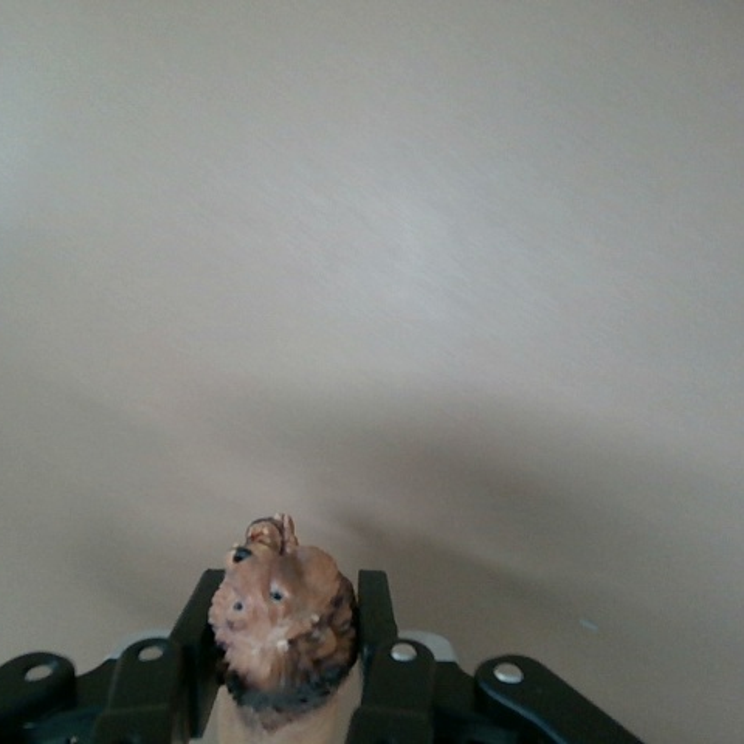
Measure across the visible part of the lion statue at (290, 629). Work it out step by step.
True size ≈ 3.1 cm
Edges: (213, 629), (357, 629)
Size in pixels = 357 - 213 = 144 px
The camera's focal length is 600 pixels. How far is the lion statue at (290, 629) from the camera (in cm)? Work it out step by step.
Depth = focal length × true size / size in pixels = 600 × 3.1 / 144 = 12.9 cm
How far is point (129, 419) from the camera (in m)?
0.28
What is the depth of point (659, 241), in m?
0.23
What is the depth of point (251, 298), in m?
0.26
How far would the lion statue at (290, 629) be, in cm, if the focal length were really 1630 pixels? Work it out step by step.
Depth = focal length × true size / size in pixels = 1630 × 3.1 / 144 = 35.1 cm
